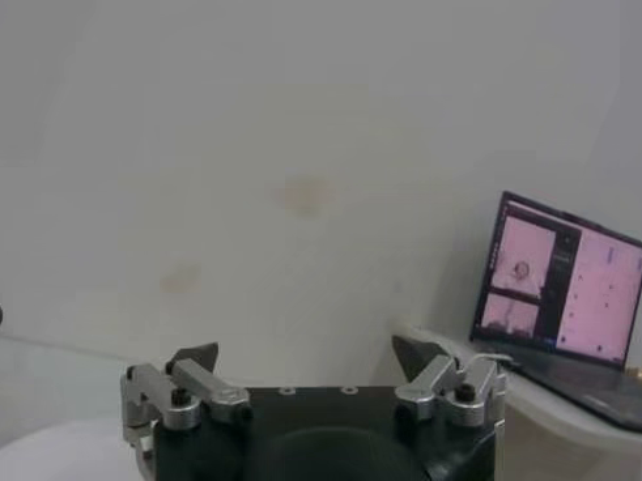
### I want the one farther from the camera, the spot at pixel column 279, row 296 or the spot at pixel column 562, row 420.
spot at pixel column 279, row 296

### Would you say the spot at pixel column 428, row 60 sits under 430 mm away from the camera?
No.

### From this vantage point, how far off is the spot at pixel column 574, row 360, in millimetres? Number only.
749

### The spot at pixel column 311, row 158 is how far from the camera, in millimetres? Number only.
676

